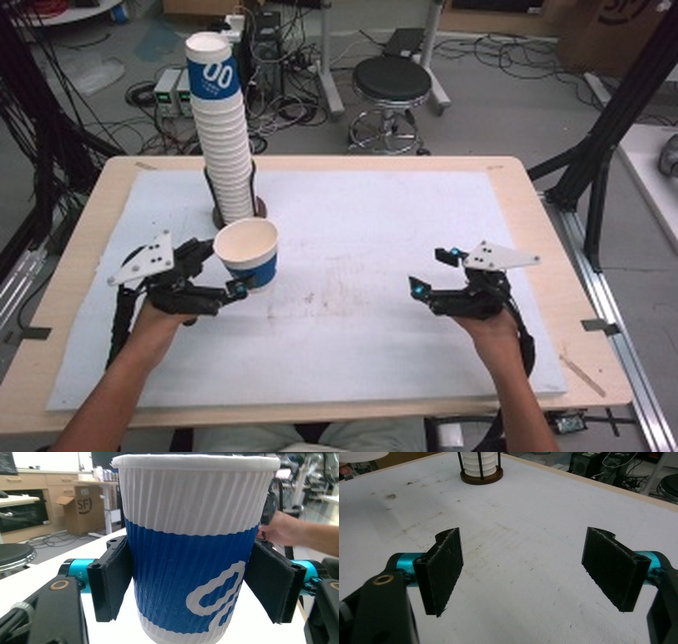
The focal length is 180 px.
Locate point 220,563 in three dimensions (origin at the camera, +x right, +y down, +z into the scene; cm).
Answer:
(1.9, 0.6, 6.8)

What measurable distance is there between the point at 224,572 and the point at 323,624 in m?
0.04

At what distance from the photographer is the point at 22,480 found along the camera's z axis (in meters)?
2.13

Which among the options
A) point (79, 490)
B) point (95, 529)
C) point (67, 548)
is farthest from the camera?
point (95, 529)

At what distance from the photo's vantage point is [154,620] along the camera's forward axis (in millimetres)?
87

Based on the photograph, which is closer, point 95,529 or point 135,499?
point 135,499

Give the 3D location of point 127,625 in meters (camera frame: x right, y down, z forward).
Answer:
(-0.061, 0.111, 0.262)

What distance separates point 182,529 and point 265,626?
278mm

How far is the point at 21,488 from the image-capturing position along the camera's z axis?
6.985 feet

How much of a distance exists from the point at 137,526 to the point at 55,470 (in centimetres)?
302.7

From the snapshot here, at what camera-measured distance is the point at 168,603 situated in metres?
0.08

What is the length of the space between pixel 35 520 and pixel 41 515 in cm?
10.8

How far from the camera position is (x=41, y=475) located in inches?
90.89

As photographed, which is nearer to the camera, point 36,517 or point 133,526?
point 133,526

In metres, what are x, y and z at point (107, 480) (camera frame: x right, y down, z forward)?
(-0.743, -0.804, 2.154)

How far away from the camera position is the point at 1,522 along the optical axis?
2.08 m

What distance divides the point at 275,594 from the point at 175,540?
0.161ft

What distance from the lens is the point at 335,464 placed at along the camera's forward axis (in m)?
2.21

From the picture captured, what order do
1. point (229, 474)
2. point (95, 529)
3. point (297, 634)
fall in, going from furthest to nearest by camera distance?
point (95, 529)
point (297, 634)
point (229, 474)

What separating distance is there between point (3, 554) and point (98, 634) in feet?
3.41

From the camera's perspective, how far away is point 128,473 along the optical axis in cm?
6.1

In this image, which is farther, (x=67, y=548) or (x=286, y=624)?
(x=67, y=548)

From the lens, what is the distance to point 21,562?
92.4cm
